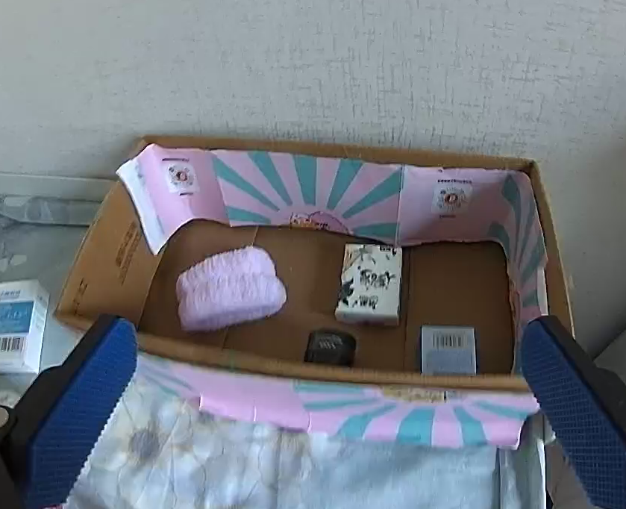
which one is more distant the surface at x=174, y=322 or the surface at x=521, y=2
The surface at x=174, y=322
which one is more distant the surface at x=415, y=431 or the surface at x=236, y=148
The surface at x=236, y=148
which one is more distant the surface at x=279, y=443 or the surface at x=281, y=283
The surface at x=281, y=283
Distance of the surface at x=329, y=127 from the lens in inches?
13.1 in
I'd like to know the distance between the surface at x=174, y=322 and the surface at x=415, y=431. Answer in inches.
8.0 in
